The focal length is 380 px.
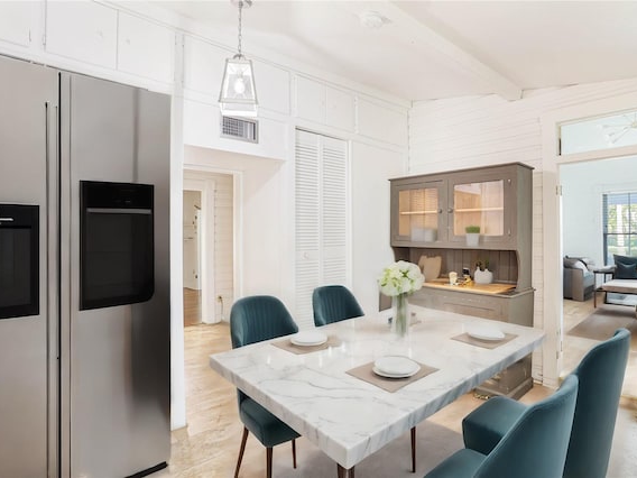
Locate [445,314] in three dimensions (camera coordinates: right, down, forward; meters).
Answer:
(0.90, 0.53, 2.64)

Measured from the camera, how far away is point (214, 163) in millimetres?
3450

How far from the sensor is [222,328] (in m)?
5.31

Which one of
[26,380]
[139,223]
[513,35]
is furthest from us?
[513,35]

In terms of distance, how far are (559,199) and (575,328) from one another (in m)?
2.91

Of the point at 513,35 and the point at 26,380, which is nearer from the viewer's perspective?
the point at 26,380

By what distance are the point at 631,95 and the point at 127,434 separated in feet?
13.7

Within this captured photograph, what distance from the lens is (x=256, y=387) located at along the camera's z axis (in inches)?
57.0

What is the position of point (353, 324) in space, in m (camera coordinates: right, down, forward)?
(0.23, 0.55, 2.39)

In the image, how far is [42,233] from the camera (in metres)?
1.81

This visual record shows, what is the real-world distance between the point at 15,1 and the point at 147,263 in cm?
156

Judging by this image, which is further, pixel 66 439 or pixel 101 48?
pixel 101 48

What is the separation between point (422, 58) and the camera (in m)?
3.10

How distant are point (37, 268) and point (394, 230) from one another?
3.21 meters

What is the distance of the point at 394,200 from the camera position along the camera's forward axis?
13.6ft

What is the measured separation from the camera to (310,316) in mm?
3528

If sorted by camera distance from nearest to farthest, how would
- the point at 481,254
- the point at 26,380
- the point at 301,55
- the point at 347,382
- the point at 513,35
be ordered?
the point at 347,382 < the point at 26,380 < the point at 513,35 < the point at 301,55 < the point at 481,254

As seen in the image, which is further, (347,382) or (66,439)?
(66,439)

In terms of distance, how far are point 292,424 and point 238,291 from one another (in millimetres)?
2857

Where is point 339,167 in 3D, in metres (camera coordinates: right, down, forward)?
(0.21, -0.71, 3.73)

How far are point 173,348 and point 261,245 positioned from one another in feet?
4.19

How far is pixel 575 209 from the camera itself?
7.91 metres

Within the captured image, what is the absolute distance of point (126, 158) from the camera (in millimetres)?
2041
